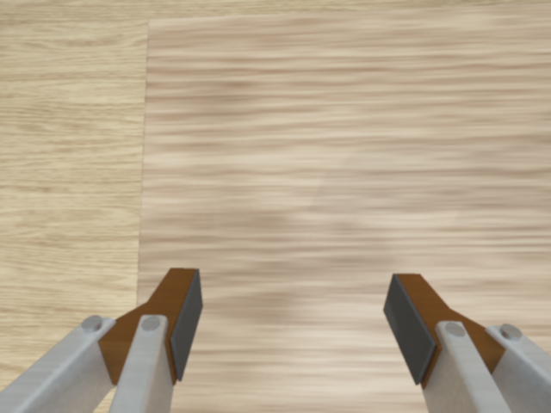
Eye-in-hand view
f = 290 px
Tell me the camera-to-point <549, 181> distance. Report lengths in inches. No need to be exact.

6

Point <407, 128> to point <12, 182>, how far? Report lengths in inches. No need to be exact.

42

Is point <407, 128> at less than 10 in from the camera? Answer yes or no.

Yes.

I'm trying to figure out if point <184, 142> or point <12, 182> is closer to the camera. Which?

point <184, 142>

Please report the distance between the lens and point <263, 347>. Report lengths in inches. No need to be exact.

6

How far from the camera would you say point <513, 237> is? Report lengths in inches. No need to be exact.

6

